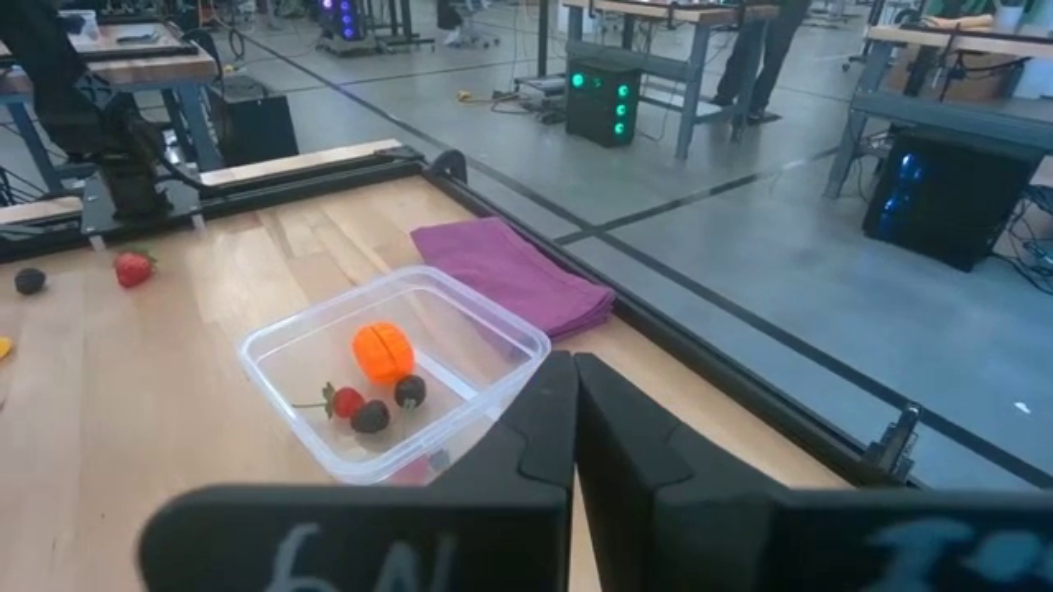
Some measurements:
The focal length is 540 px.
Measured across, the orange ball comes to 4.2 cm.
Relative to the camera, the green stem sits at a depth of 39.7 cm.
